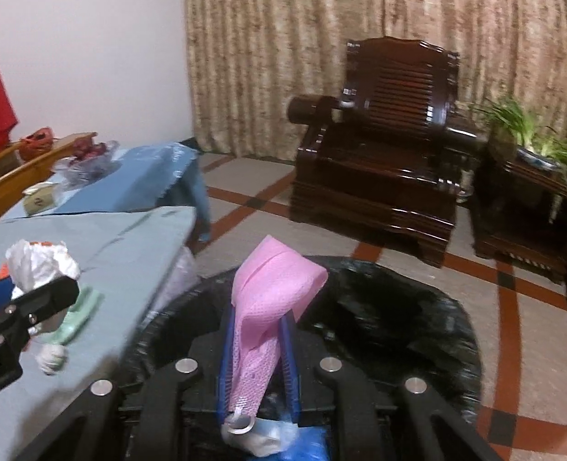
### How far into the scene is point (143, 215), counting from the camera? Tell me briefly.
Relative to the camera, point (143, 215) sits at a depth of 0.515 m.

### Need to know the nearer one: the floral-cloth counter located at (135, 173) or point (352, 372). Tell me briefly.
I'd need a view that shows the floral-cloth counter, and this one doesn't.

